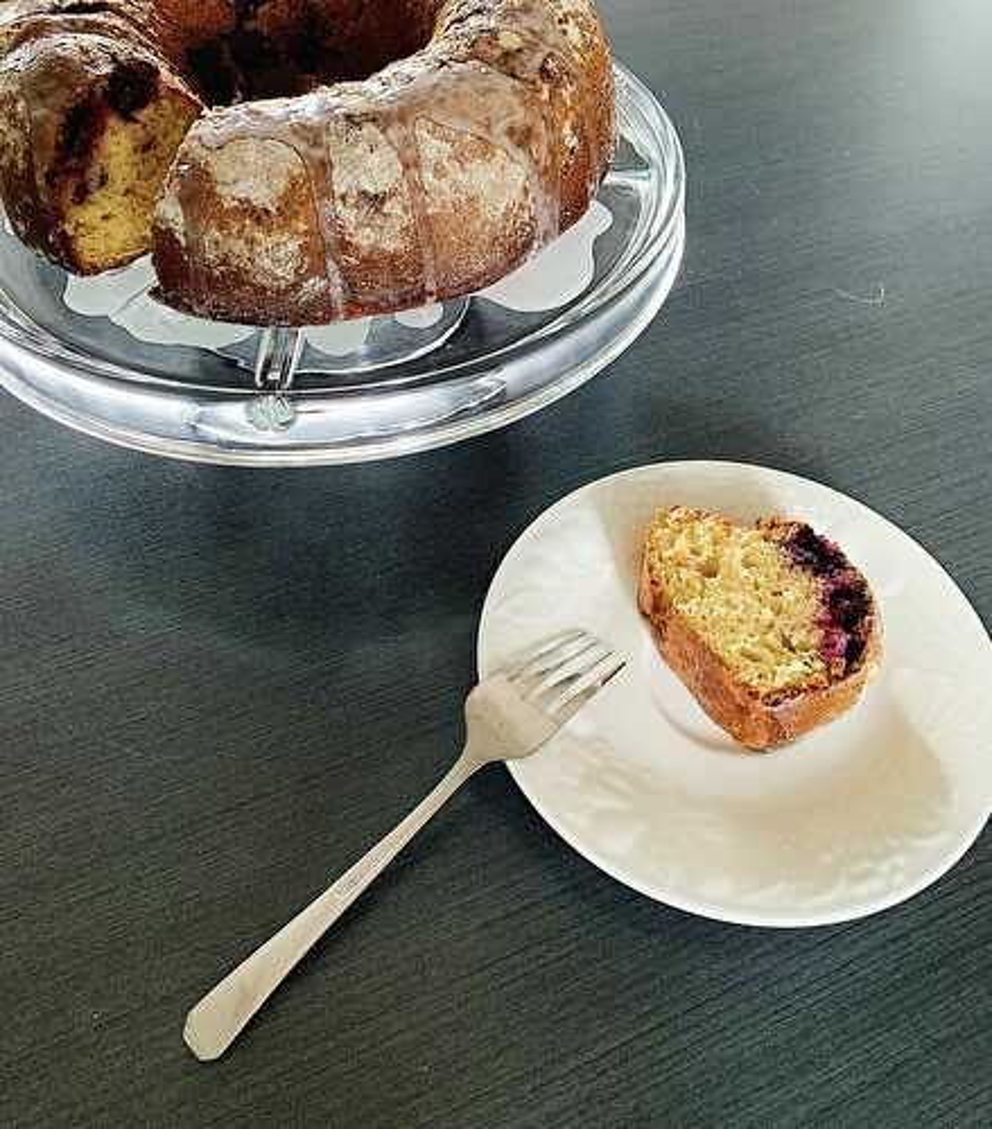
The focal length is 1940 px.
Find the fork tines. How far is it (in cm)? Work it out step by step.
Pixel: (566, 671)
Edge pixels: (518, 689), (618, 655)
Size in the image = √((618 - 518)² + (689 - 655)²) = 106 px
Physical size ≈ 3.1 cm
Distance = focal length · physical size / size in the image = 1940 · 3.1 / 106 = 56.7 cm
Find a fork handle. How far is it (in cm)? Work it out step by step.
Pixel: (303, 931)
Edge pixels: (190, 1048), (475, 759)
Size in the image = √((475 - 190)² + (1048 - 759)²) = 406 px
Physical size ≈ 10.8 cm
Distance = focal length · physical size / size in the image = 1940 · 10.8 / 406 = 51.6 cm
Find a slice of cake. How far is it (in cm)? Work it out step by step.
Pixel: (758, 622)
Edge pixels: (651, 524), (850, 705)
Size in the image = √((850 - 651)² + (705 - 524)²) = 269 px
Physical size ≈ 8.1 cm
Distance = focal length · physical size / size in the image = 1940 · 8.1 / 269 = 58.4 cm
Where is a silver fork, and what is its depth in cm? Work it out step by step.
Pixel: (486, 739)
Edge pixels: (193, 1051), (595, 640)
Size in the image = √((595 - 193)² + (1051 - 640)²) = 575 px
Physical size ≈ 16.5 cm
Distance = focal length · physical size / size in the image = 1940 · 16.5 / 575 = 55.7 cm
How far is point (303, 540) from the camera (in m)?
0.642
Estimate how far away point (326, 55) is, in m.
0.745
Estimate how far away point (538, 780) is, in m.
0.543
